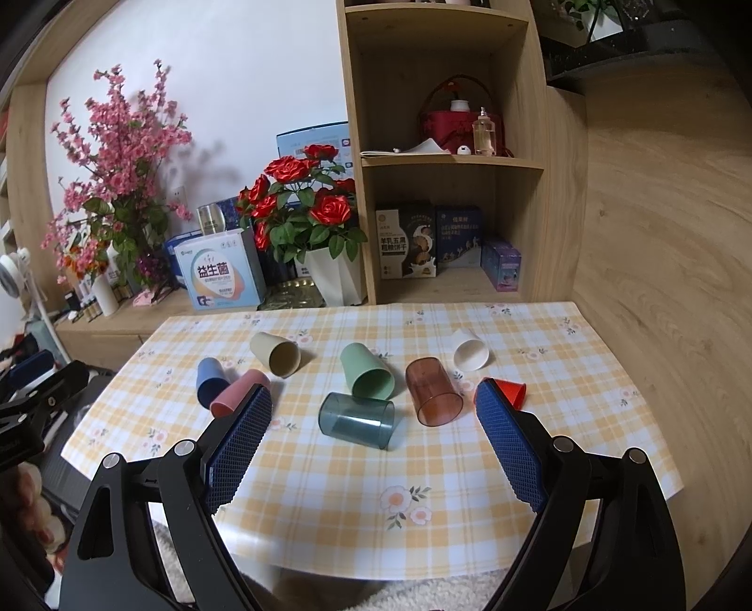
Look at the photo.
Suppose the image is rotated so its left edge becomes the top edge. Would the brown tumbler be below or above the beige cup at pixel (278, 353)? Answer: below
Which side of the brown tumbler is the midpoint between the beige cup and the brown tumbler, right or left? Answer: left
